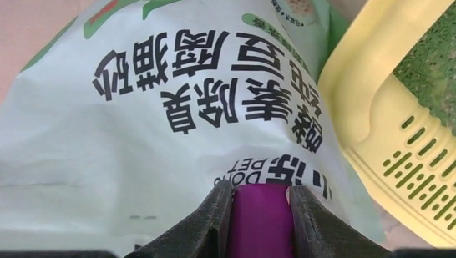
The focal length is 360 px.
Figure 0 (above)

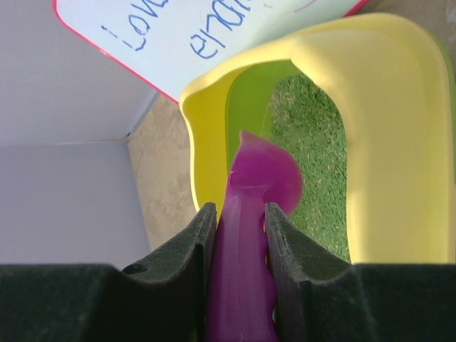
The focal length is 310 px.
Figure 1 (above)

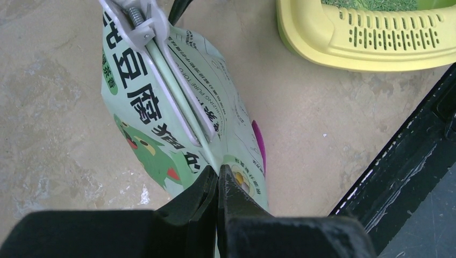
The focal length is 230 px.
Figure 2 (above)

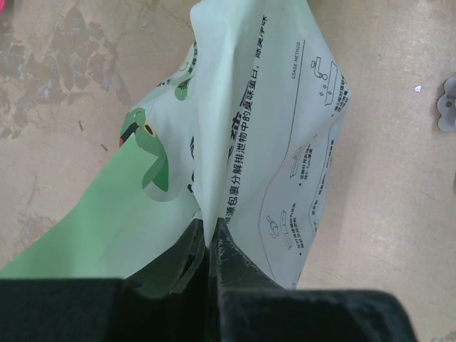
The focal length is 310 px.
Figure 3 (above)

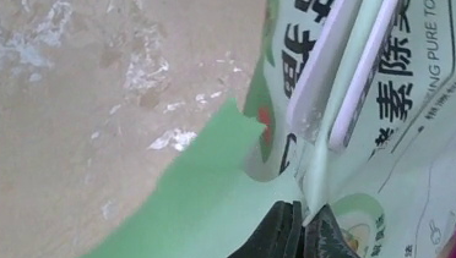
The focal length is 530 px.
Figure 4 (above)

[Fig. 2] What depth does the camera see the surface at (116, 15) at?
4.7 inches

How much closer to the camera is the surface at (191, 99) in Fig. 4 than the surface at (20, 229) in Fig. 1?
21.5 inches

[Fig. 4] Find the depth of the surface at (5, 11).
14.4 inches

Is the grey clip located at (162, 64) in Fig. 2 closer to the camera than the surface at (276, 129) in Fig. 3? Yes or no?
yes

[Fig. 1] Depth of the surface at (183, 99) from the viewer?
13.2 inches

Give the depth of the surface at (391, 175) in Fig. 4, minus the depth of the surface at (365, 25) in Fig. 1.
-2.3 inches

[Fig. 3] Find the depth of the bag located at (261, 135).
5.8 inches

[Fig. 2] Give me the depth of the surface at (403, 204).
15.5 inches

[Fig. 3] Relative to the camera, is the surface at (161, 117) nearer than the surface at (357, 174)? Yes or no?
yes

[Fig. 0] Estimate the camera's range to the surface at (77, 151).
7.6 inches

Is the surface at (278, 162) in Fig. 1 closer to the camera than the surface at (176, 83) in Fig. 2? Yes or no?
no

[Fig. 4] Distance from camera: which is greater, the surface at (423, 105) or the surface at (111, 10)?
the surface at (111, 10)

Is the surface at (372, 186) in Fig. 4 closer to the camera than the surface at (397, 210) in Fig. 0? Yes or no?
yes

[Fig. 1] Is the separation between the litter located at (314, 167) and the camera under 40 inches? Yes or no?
yes

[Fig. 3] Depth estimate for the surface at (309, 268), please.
11.6 inches

